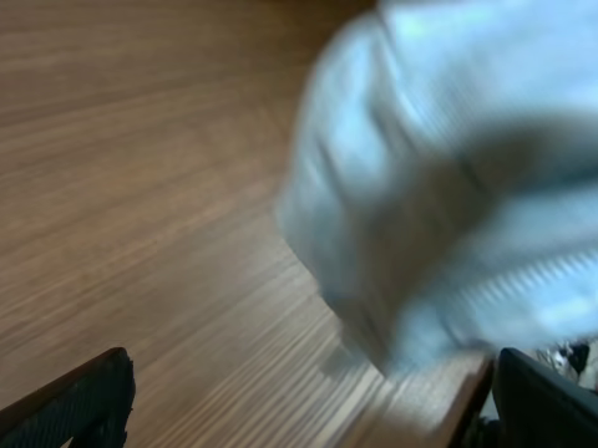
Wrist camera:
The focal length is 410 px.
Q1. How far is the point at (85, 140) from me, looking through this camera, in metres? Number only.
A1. 0.375

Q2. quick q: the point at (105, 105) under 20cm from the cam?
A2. No.

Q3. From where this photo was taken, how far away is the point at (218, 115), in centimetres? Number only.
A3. 46.5

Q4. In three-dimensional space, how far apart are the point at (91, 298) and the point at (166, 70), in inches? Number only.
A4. 10.4

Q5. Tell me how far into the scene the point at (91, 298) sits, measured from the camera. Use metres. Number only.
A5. 0.324

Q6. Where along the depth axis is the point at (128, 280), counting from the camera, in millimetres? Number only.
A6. 343

